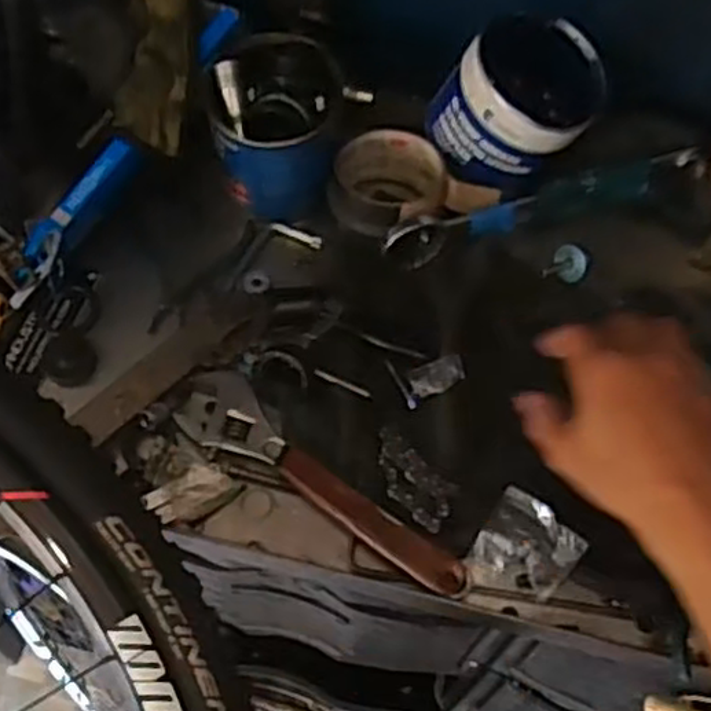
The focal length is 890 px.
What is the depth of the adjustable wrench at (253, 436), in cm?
61.1
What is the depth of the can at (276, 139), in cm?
67.9
